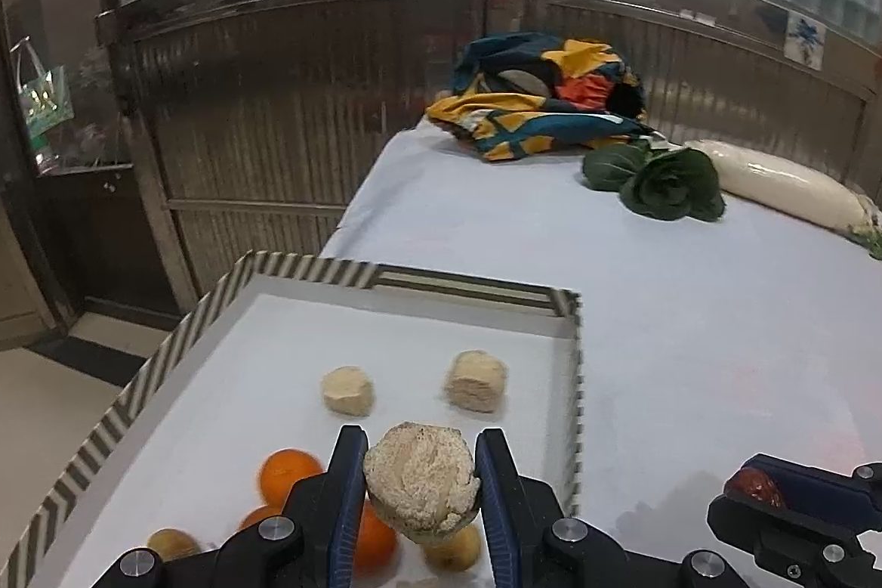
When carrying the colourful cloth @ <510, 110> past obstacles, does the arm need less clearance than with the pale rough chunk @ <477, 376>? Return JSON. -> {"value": "no"}
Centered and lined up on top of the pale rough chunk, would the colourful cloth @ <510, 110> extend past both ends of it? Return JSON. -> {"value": "yes"}
